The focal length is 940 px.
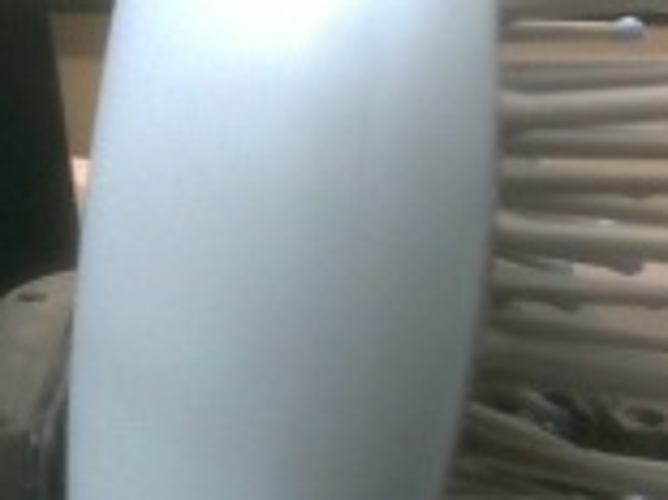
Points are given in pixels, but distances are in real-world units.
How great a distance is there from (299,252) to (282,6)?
1.5 cm

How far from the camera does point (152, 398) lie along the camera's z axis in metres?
0.063

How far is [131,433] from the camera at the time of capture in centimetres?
6.4

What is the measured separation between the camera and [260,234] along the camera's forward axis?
59 millimetres

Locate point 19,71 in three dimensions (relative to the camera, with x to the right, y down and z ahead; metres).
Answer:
(-0.459, -0.261, 1.322)

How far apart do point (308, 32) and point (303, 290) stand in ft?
0.052

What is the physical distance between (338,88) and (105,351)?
0.083 feet

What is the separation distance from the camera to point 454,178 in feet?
0.196

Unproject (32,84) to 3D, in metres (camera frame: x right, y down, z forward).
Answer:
(-0.442, -0.243, 1.330)

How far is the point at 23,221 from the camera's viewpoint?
143.1cm

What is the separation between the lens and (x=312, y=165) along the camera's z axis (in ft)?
0.190

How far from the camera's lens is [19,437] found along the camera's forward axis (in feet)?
0.250

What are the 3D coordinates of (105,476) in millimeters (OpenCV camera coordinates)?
(-17, 17, 67)

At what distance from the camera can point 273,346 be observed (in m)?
0.060

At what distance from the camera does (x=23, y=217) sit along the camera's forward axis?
142.8 cm
